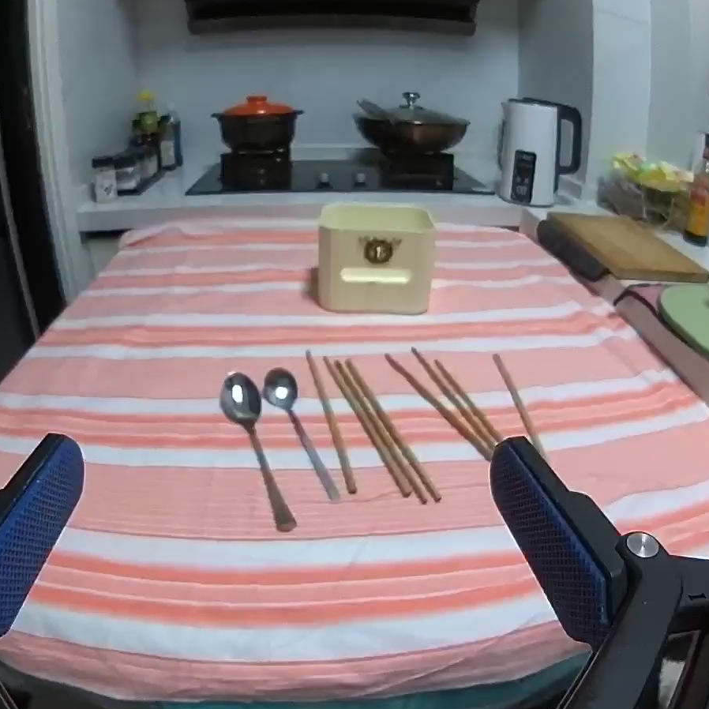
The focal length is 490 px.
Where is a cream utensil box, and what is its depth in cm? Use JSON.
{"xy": [373, 250], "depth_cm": 64.5}
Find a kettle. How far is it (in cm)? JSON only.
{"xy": [531, 154], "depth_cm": 94.9}
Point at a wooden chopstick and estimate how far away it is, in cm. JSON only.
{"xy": [408, 456], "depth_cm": 42.0}
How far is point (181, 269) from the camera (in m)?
0.851
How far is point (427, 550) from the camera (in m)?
0.323
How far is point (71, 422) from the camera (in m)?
0.474
